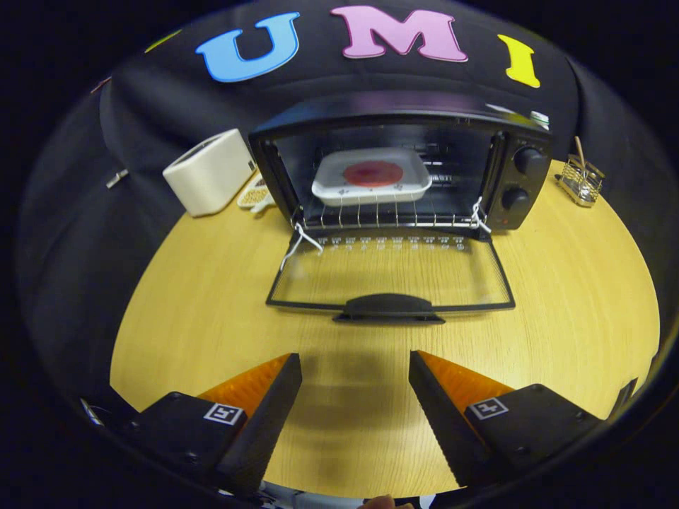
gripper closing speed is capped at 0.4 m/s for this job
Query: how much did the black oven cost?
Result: can't tell from the photo
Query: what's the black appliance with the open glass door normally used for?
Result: it's used for toasting, baking or heating up food.
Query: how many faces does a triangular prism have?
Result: five
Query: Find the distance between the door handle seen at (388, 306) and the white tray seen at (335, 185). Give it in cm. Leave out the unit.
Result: 18.5
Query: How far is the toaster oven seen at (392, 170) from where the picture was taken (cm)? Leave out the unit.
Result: 29.0
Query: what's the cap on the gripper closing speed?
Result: 0.4 m/s
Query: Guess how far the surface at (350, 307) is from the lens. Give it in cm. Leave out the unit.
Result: 23.0
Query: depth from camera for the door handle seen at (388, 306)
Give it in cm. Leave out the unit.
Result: 21.9
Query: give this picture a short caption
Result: robot gripper facing an open toaster oven
